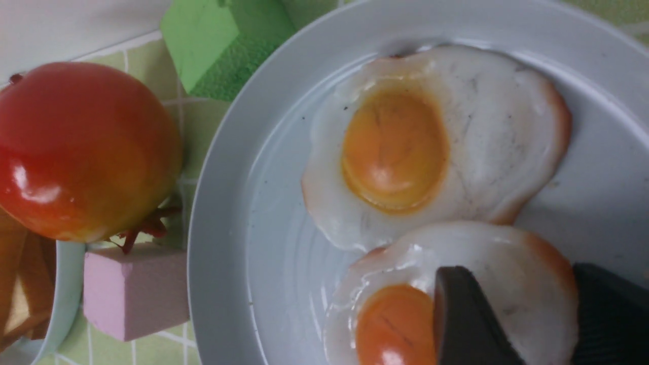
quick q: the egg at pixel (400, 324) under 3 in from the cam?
no
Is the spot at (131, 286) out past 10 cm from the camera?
yes
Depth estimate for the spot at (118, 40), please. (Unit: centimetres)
about 25.7 cm
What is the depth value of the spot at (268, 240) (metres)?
about 0.197 m
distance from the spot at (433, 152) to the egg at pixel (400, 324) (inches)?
about 2.1 in
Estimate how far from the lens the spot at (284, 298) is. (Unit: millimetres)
about 193 mm
